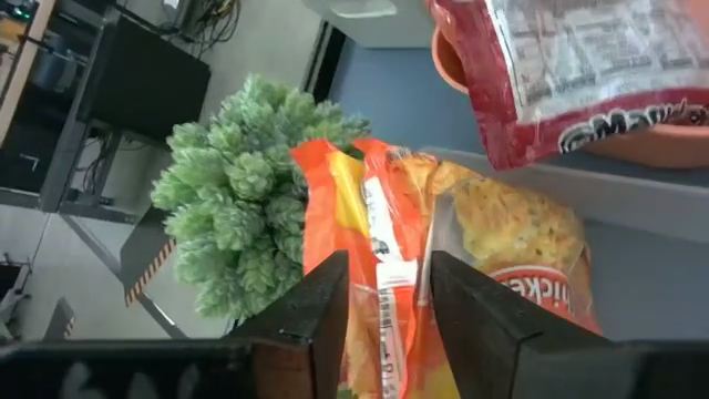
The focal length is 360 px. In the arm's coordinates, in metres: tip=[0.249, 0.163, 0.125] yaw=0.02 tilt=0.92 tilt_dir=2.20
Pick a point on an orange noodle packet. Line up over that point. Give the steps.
Orange noodle packet: pixel (486, 232)
Going straight down, the gripper lands at: (399, 267)
Offset right in the image ≈ 0.021 m
Offset up in the image ≈ 0.014 m
Image right, in the arm's axes = (cos(yaw), sin(yaw)) = (cos(0.02), sin(0.02)) = (1.000, 0.020)
Image up, in the arm's axes = (-sin(yaw), cos(yaw)) = (-0.020, 1.000)
Move = offset right × image right + offset up × image up = 0.021 × (1.000, 0.020) + 0.014 × (-0.020, 1.000) = (0.021, 0.014) m
Target = tip + move = (0.249, 0.163) + (0.021, 0.014) = (0.270, 0.177) m
Distance to move = √(0.021² + 0.014²) = 0.025 m
Lined up before moving (within 0.02 m)? 0.025 ≥ 0.02, so no
